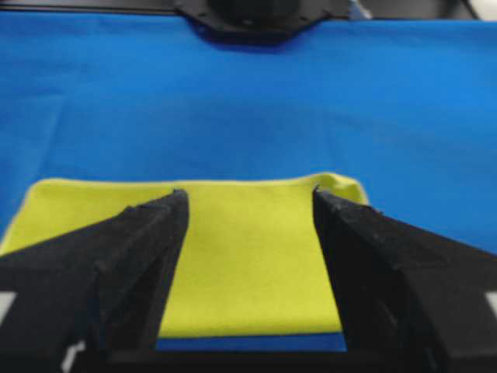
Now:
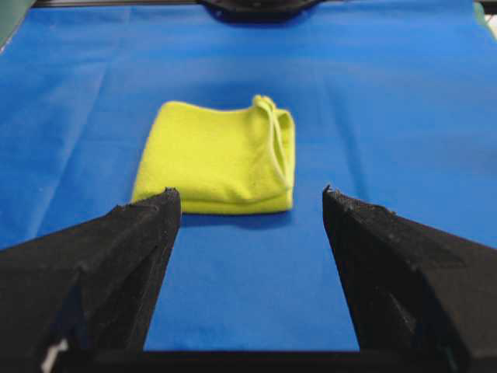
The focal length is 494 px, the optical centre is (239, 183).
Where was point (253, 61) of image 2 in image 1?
[241, 100]
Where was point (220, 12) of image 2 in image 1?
[204, 29]
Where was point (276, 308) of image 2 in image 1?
out of view
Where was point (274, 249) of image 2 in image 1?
out of view
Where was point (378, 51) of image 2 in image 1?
[391, 92]
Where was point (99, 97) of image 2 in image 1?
[49, 147]
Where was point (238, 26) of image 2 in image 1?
[224, 48]
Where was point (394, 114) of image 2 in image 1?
[411, 189]
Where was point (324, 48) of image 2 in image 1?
[327, 85]
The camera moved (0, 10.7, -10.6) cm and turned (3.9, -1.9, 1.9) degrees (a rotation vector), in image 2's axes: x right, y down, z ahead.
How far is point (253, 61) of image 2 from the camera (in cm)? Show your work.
In image 1: (241, 100)
Lens distortion: small
Corrected for the turn = (241, 100) rotated by (-3.9, 1.9, -1.9) degrees = (255, 134)
Disparity in y = 134 - 61 = 73 px
Pixels from centre = 134 - 183 = -49 px
Depth = (focal length × move down - pixels from centre × move ahead) / disparity = (494 × 10.7 - (-49) × (-10.6)) / 73 = (5285.8 - 519.4) / 73 = 4766.4 / 73 = 65.3 cm
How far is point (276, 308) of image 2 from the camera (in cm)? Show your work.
In image 1: out of view, so can't triangulate
Estimated depth ≈ 36.2 cm
